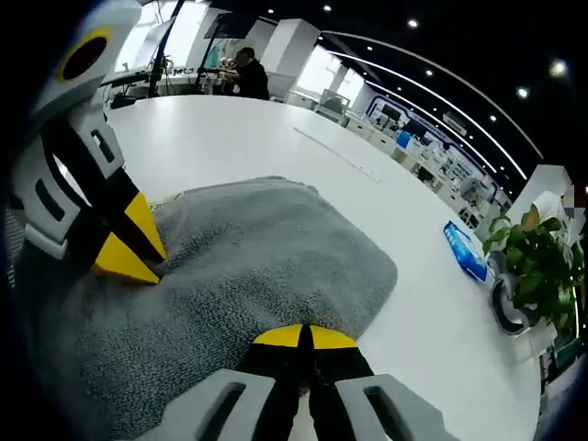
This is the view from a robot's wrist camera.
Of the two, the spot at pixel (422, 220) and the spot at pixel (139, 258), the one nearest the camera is the spot at pixel (139, 258).
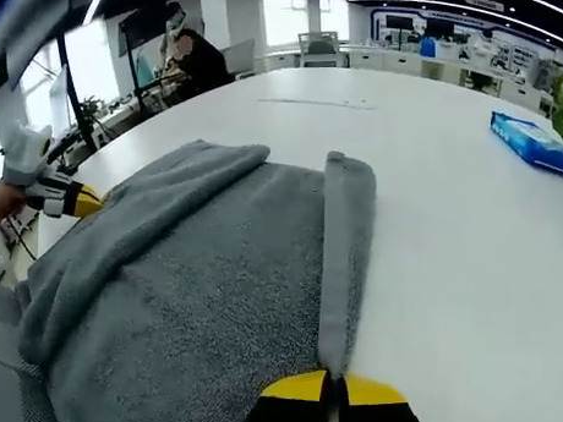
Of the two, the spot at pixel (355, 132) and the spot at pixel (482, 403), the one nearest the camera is the spot at pixel (482, 403).
